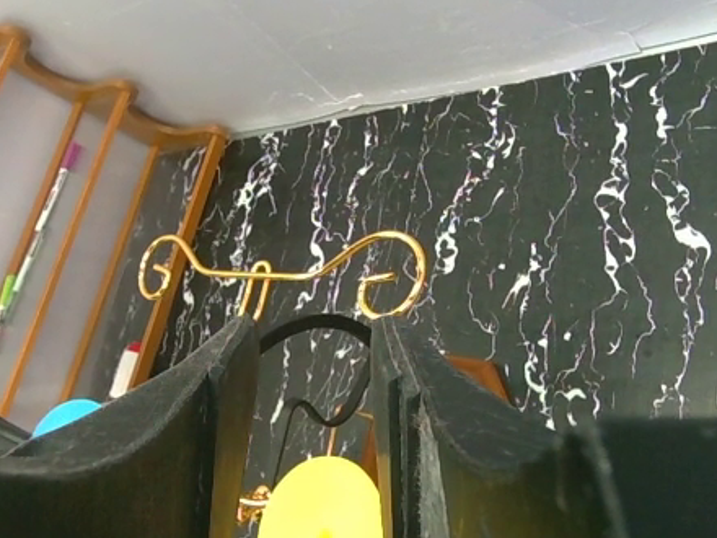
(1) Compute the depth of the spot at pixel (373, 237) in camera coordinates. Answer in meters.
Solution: Looks like 0.671 meters.
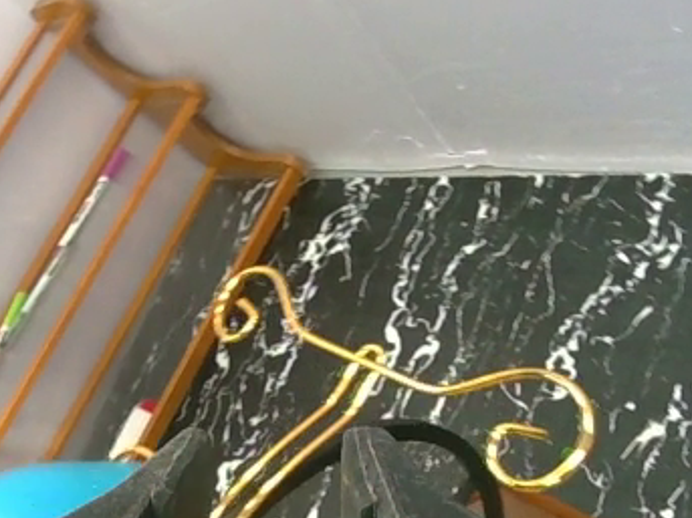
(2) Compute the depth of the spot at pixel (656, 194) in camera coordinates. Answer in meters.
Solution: Looks like 0.644 meters.
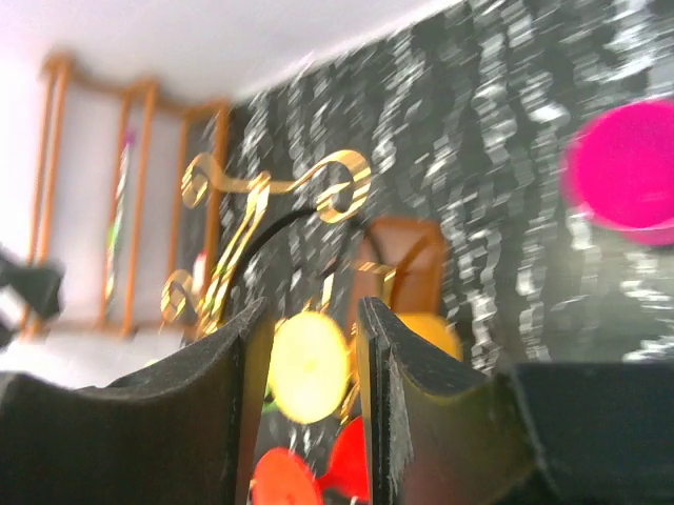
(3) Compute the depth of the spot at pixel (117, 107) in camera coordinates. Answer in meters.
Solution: Looks like 0.878 meters.
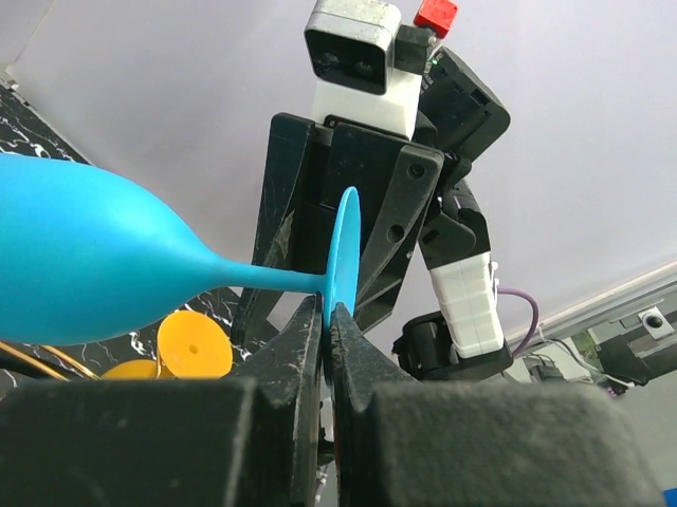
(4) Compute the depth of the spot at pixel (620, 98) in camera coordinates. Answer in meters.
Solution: Looks like 0.622 meters.
